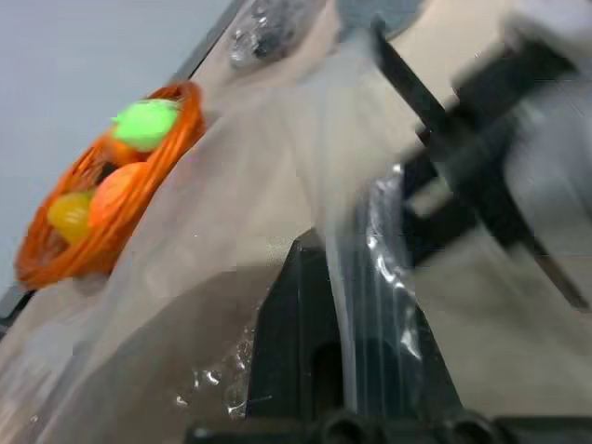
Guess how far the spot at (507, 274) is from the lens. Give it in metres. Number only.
0.141
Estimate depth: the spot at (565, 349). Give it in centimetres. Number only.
12.7
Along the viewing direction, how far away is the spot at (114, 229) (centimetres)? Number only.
29.3
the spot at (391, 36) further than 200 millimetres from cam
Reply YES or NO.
YES
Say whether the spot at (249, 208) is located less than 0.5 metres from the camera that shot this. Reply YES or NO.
YES
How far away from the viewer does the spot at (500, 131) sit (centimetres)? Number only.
9.0
